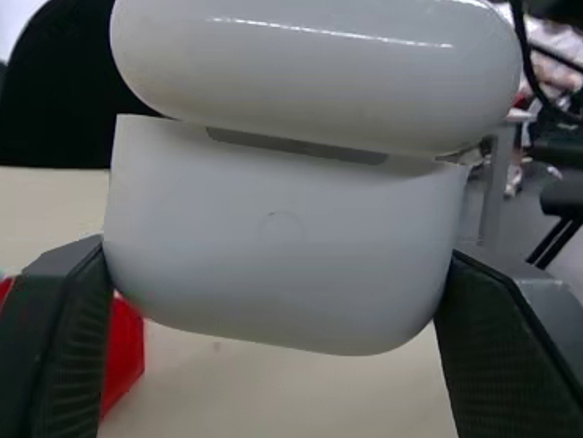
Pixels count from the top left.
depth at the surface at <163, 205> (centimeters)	9
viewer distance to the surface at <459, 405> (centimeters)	9
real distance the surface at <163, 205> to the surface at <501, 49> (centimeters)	5
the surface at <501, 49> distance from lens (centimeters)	8
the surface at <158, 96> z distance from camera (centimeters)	8
